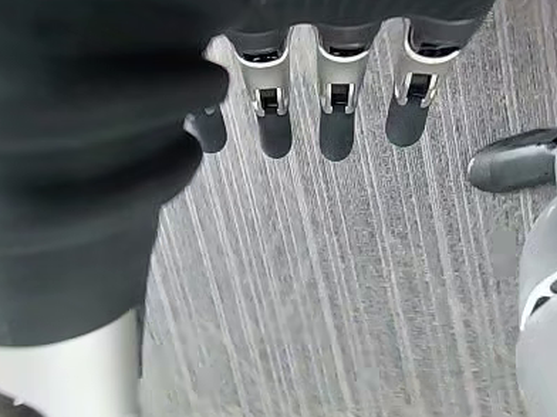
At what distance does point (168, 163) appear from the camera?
0.07m

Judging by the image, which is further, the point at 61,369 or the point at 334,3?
the point at 334,3

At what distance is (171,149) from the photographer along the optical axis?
6.6 cm

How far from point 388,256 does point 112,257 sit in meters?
0.60

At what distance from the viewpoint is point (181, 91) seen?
63 millimetres

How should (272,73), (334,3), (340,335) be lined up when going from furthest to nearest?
(340,335)
(272,73)
(334,3)

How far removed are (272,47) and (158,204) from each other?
0.09m

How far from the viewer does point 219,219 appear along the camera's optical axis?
0.69 metres

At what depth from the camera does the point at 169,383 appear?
0.81 meters

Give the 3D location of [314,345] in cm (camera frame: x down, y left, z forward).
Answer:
(21.9, -5.8, 70.8)

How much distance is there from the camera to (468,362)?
2.130 feet

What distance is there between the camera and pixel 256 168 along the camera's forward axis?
0.65 metres

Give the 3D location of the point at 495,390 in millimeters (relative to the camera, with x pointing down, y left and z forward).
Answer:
(269, -319, 650)

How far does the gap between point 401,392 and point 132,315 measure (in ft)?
2.32

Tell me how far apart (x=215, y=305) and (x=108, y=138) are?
70.9 centimetres

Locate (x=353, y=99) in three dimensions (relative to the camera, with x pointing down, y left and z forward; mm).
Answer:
(-43, -30, 176)

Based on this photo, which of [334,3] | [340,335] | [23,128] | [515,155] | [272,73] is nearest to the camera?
[23,128]

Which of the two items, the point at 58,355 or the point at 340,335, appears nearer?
the point at 58,355

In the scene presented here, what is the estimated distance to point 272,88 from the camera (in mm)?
161

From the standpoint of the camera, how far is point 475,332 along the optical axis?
633mm

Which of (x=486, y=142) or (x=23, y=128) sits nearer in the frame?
(x=23, y=128)

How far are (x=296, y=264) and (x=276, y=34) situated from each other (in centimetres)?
56.5
